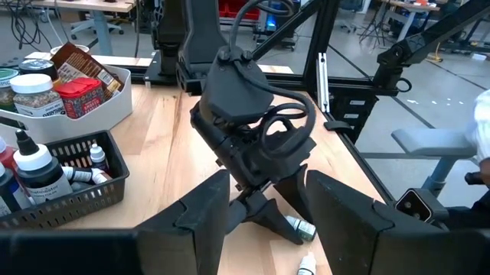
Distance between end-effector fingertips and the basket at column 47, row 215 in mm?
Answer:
Measured from the fingertips, the basket at column 47, row 215 is 282 mm away.
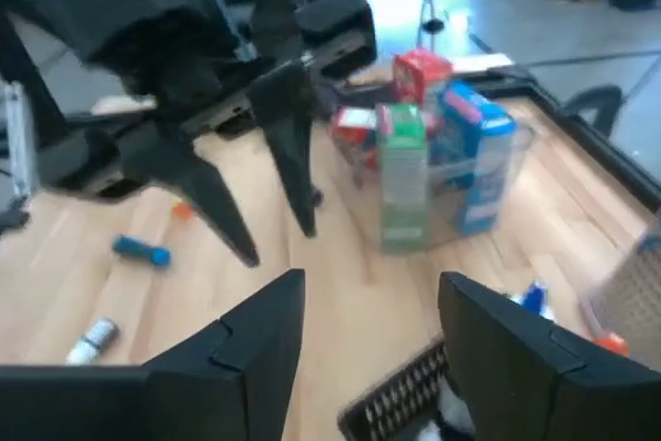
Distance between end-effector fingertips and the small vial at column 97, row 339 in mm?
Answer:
Measured from the fingertips, the small vial at column 97, row 339 is 327 mm away.
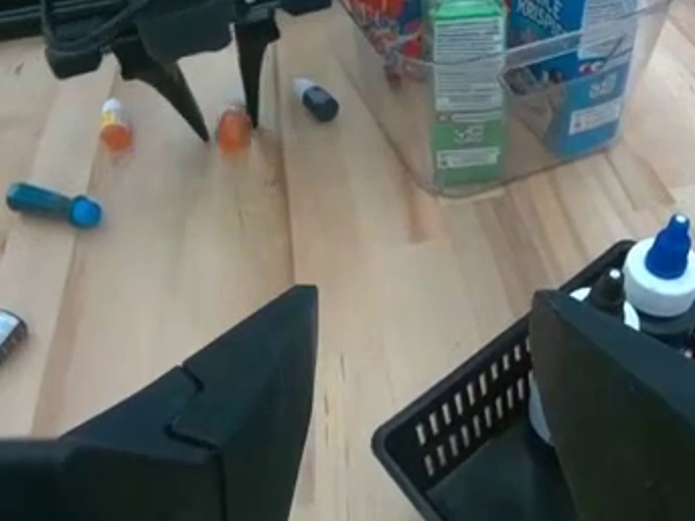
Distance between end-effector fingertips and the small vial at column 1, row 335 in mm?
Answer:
Measured from the fingertips, the small vial at column 1, row 335 is 327 mm away.
